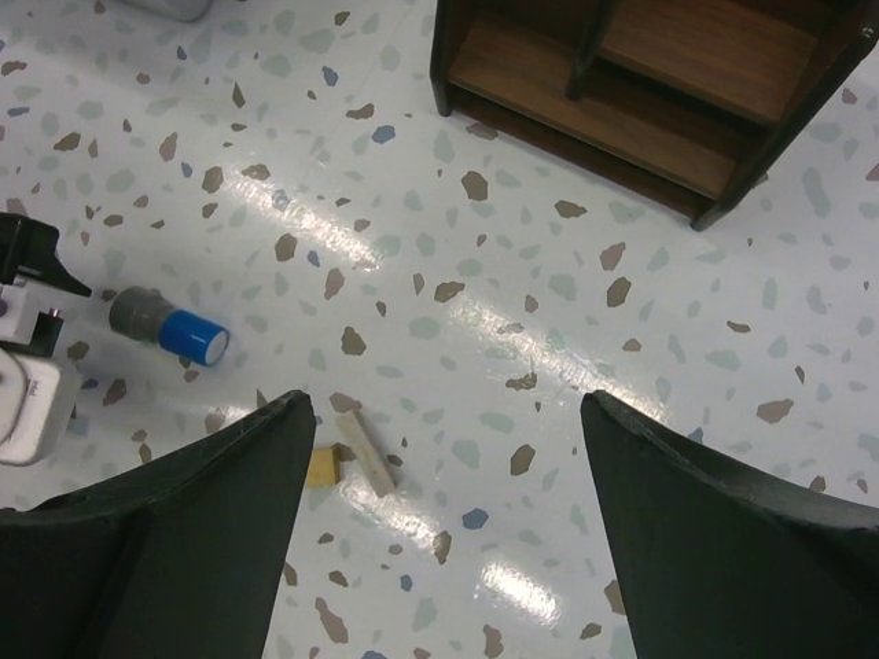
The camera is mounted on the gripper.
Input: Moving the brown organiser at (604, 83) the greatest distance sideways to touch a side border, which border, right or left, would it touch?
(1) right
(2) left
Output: 2
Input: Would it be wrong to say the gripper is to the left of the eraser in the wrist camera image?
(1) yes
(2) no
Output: 1
